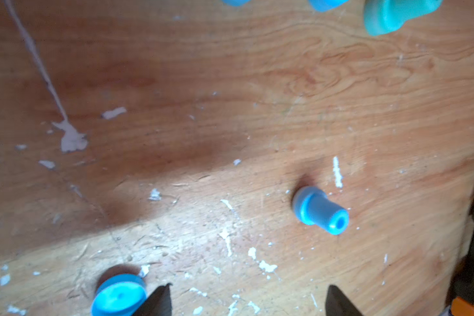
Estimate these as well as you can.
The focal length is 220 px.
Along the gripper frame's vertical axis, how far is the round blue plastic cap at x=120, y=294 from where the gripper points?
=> For the arm to point straight at the round blue plastic cap at x=120, y=294, its up/down shift in the end effector's frame is 22 mm down.
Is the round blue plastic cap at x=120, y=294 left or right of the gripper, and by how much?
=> Seen from the wrist camera, the round blue plastic cap at x=120, y=294 is offset from the fingertips by 69 mm left.
